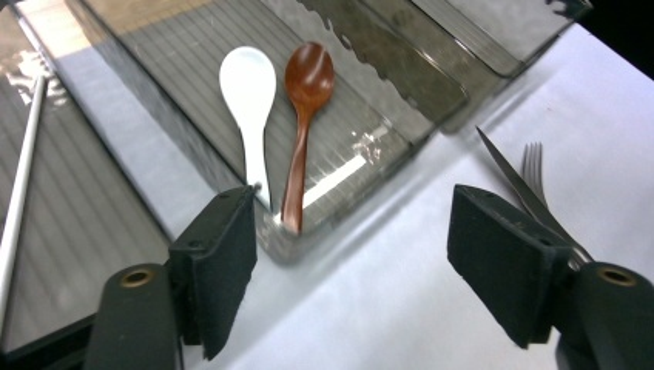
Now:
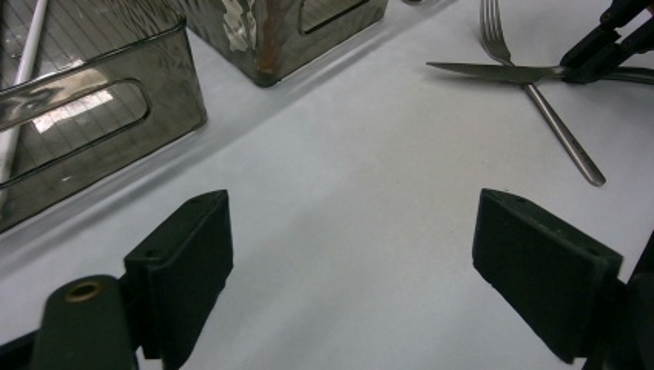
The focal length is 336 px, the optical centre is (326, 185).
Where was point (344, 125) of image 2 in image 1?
[372, 319]
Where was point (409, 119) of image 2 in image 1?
[441, 307]
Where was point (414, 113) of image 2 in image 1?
[446, 298]
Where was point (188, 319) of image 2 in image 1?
on the gripper
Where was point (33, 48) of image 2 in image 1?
[20, 214]
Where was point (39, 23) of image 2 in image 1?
[28, 173]
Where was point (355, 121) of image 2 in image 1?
[384, 312]
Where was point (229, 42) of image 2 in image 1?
hidden
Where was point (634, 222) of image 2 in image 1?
out of view
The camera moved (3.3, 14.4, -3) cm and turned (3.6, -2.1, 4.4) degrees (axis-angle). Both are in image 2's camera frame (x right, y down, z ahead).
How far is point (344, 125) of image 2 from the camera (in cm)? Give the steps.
Same point in image 1: (372, 319)
Lens distortion: small
Corrected for the turn = (372, 319) rotated by (-3.6, 2.1, -4.4) degrees = (397, 340)
Parallax in y = 340 - 125 = 215 px
Pixels from centre = 340 - 185 = 155 px
Depth = (focal length * move down - pixels from centre * move ahead) / parallax = (336 * 14.4 - 155 * (-3)) / 215 = (4838.4 - (-465)) / 215 = 5303.4 / 215 = 24.7 cm
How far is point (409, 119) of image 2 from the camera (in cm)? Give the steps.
Same point in image 1: (441, 307)
Lens distortion: small
Corrected for the turn = (441, 307) rotated by (-3.6, 2.1, -4.4) degrees = (468, 323)
Parallax in y = 323 - 119 = 204 px
Pixels from centre = 323 - 185 = 138 px
Depth = (focal length * move down - pixels from centre * move ahead) / parallax = (336 * 14.4 - 138 * (-3)) / 204 = (4838.4 - (-414)) / 204 = 5252.4 / 204 = 25.7 cm
